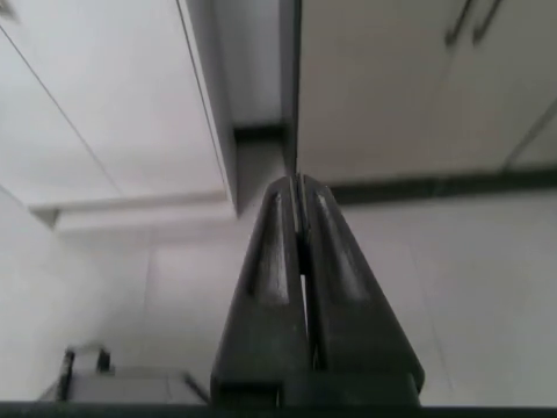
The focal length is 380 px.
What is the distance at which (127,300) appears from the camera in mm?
1004

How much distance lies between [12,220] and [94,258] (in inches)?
12.00

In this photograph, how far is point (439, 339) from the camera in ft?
3.14

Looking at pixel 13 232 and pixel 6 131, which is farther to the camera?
pixel 13 232

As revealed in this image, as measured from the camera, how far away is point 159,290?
1006 mm

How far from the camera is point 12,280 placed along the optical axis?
1.03m

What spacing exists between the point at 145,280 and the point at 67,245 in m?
0.26

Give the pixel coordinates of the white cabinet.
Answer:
(74, 94)

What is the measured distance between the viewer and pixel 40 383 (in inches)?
36.88

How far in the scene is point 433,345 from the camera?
3.135 feet

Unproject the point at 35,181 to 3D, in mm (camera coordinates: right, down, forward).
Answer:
(-562, -63, 854)

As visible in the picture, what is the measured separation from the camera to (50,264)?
1046mm

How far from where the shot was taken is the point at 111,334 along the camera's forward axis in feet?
3.20

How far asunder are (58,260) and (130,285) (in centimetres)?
23.2

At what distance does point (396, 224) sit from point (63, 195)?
2.900 ft

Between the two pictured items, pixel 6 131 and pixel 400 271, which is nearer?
pixel 6 131

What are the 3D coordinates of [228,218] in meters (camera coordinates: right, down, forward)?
(-0.147, 0.029, 1.095)
